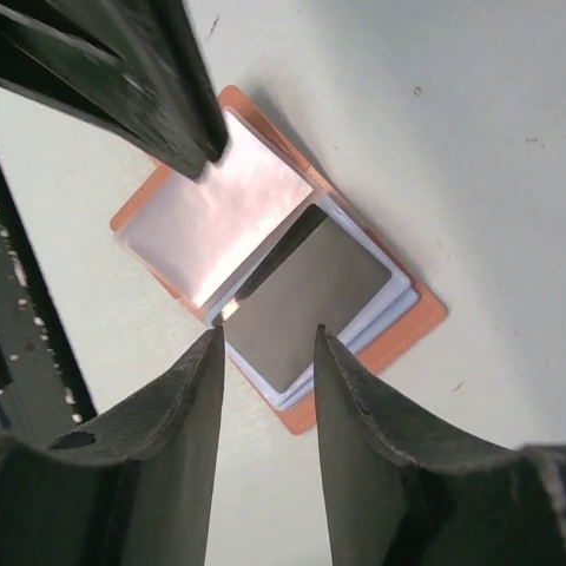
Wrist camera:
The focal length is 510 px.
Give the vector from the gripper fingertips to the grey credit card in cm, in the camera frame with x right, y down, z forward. [2.4, -2.0, 10.3]
